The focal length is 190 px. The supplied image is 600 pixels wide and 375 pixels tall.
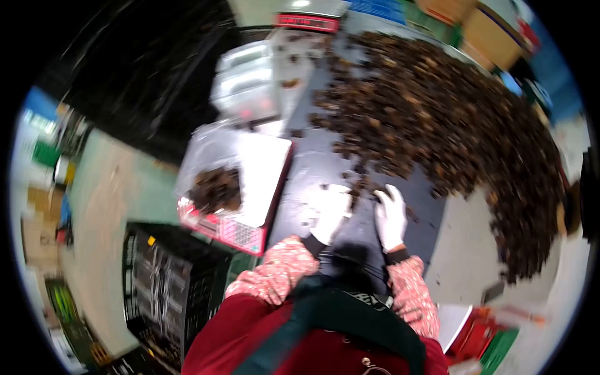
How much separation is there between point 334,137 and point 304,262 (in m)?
0.367

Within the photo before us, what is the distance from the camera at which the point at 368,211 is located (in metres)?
0.502

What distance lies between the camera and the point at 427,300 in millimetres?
314

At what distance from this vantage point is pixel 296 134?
1.835 ft

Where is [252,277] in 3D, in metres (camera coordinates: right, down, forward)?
(-0.102, 0.165, 0.351)

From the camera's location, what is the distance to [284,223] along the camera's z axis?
521 millimetres

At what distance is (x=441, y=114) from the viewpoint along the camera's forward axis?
1.591 feet

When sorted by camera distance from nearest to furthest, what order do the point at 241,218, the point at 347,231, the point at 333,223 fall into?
the point at 333,223
the point at 241,218
the point at 347,231

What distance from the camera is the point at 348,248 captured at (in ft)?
1.623

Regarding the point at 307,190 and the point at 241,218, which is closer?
the point at 241,218

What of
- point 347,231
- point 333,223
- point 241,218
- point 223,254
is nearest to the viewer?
point 333,223

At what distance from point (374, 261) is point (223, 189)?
425 millimetres

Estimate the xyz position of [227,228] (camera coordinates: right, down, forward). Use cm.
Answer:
(-20.4, 8.8, 48.2)

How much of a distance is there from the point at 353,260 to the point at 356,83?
21.50 inches

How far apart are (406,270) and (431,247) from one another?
0.597 ft

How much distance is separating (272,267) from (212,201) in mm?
201

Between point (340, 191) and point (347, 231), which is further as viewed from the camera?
point (347, 231)

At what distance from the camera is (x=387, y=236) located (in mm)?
433

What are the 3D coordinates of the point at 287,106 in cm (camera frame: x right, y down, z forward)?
(-5.2, -29.2, 57.9)

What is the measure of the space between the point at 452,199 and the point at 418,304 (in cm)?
36.2

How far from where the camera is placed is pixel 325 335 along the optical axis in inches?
7.69

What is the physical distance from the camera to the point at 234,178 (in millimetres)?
408

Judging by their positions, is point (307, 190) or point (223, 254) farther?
point (223, 254)
